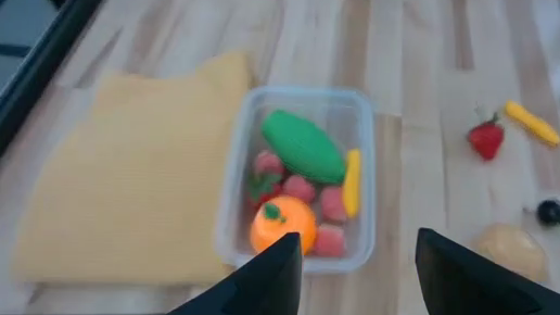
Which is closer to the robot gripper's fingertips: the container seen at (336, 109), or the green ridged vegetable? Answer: green ridged vegetable
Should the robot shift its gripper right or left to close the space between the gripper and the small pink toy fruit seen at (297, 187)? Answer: left
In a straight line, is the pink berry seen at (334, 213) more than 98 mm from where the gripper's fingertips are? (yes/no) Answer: yes
